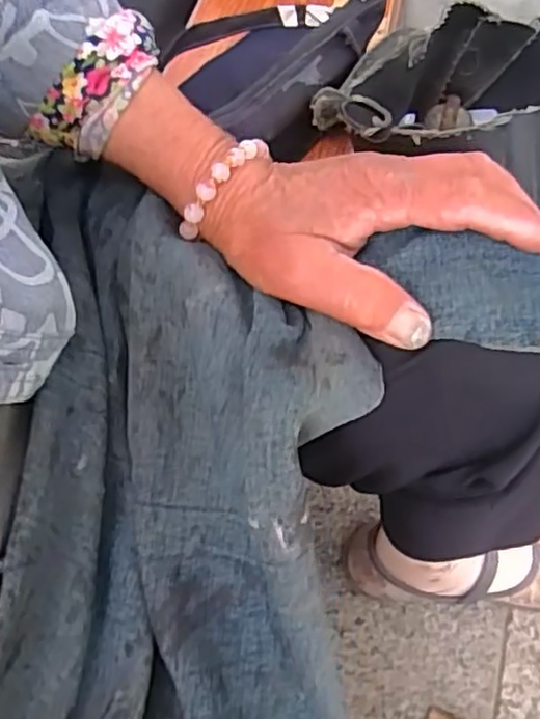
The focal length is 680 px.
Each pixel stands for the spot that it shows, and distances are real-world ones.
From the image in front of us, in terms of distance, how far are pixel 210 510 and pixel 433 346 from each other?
0.114 metres

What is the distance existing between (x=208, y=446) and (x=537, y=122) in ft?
1.608

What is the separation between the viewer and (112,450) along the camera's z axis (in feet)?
0.971

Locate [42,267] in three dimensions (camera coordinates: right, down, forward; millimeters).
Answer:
(-85, -38, 268)

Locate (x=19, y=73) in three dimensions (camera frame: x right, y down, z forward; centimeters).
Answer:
(-10.5, -12.3, 28.6)

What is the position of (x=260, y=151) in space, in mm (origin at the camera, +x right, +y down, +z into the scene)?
(-3, -95, 298)

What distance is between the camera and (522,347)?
0.817 ft

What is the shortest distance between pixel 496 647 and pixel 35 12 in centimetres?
61.6

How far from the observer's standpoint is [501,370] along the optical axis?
26.5 centimetres

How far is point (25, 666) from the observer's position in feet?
0.849

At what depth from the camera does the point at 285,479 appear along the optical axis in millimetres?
241

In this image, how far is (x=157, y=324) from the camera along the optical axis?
11.68 inches

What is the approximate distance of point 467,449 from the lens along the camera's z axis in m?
0.300

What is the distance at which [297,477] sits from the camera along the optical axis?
241 millimetres

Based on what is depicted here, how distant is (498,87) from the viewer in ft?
2.474

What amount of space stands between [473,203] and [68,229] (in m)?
0.190
